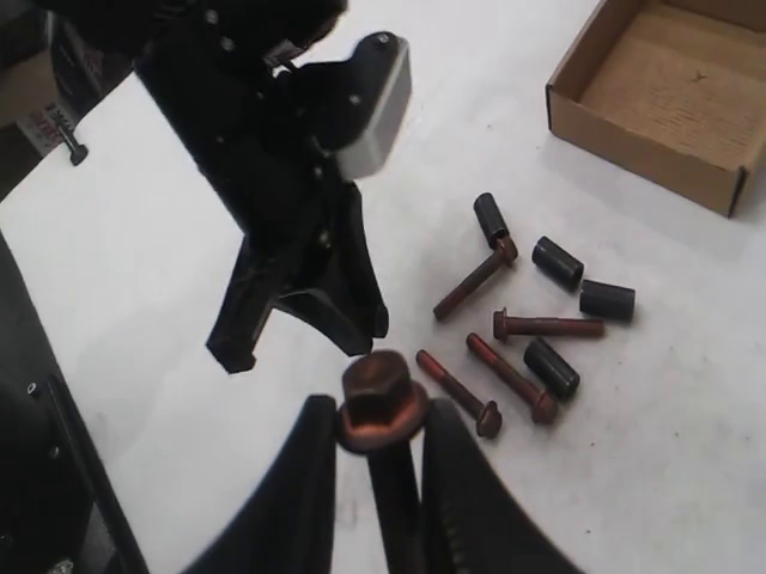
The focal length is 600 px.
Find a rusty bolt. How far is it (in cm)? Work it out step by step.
Pixel: (506, 325)
Opposite edges: (493, 324), (603, 324)
Span in the image = 603 - 493 = 110 px
Actual span ≈ 6.8 cm
Depth = focal length * actual span / span in the image = 600 * 6.8 / 110 = 37.1 cm
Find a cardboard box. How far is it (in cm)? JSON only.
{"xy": [658, 86], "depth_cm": 47.8}
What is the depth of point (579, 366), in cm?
38.0
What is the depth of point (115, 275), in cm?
55.6
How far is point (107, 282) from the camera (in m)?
0.554
